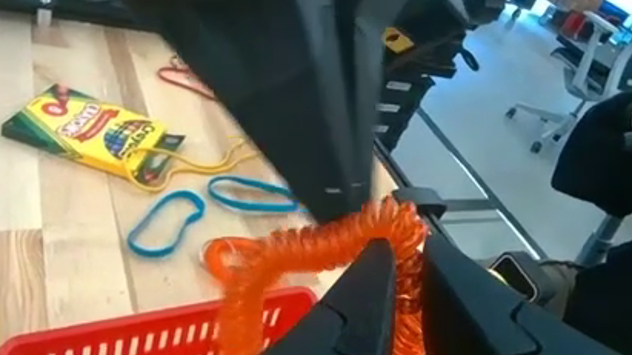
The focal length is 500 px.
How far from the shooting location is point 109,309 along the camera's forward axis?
310 mm

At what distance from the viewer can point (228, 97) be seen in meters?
0.13

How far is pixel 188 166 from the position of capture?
431 millimetres

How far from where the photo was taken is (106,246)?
1.128ft

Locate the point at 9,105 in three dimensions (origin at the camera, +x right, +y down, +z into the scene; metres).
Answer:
(-0.241, -0.058, 0.417)

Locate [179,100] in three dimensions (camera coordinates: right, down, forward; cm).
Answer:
(-13.2, -7.5, 50.2)

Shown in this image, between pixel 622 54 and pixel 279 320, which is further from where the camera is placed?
pixel 622 54

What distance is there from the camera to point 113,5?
1.851 feet

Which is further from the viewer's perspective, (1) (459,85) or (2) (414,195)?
(1) (459,85)

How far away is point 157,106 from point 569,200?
252.0cm

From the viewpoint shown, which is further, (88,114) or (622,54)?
(622,54)

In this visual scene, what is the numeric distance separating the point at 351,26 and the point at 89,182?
1.001 ft

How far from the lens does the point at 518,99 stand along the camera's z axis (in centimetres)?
341.6

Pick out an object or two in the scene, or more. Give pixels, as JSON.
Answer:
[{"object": "orange coiled band", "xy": [331, 252]}]

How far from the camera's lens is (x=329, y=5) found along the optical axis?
125 millimetres

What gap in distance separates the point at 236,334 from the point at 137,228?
10.85 inches

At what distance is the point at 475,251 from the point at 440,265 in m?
1.93

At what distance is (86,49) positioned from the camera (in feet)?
1.69
